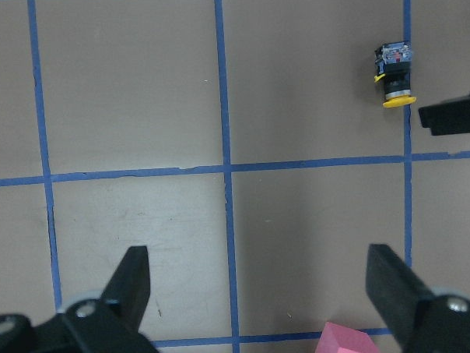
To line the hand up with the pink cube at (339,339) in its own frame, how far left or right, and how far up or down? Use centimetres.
12.0 cm right, 24.0 cm down
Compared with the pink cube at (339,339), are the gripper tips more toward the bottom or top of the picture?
Top
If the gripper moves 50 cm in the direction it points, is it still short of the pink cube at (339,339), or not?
No
